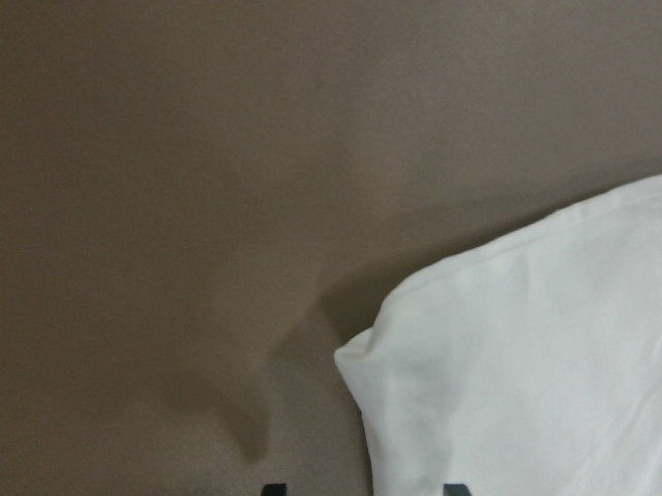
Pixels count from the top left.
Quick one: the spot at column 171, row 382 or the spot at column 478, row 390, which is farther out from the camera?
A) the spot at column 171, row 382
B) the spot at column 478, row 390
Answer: B)
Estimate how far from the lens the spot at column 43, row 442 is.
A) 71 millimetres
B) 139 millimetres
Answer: B)
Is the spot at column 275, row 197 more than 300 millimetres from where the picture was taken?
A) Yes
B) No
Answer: B)
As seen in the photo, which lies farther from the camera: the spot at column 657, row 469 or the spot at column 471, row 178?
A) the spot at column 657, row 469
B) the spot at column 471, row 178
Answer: A)
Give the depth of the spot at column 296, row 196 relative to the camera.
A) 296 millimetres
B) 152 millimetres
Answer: B)
